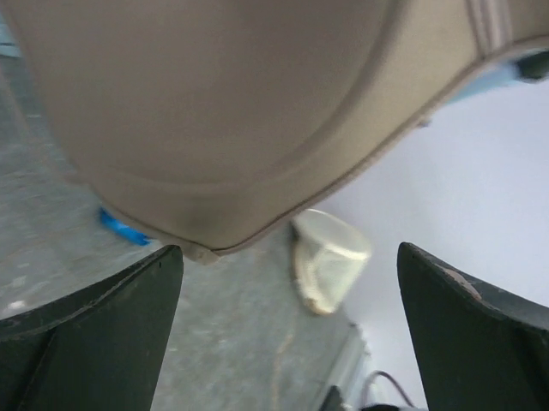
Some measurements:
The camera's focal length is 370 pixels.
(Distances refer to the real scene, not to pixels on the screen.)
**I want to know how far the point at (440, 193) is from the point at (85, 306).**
The Euclidean distance from the point at (440, 193) to the point at (85, 306) measures 73.8 cm.

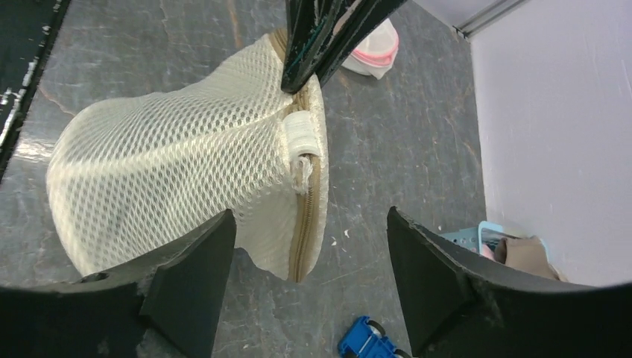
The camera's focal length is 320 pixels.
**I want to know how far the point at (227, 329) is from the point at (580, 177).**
The Euclidean distance from the point at (227, 329) to the point at (580, 177) measures 61.0 cm.

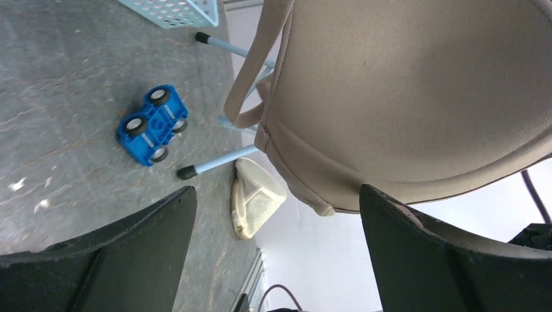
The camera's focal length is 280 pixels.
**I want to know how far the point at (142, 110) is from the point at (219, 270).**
The Euclidean distance from the point at (142, 110) to the point at (219, 270) measures 35.6 cm.

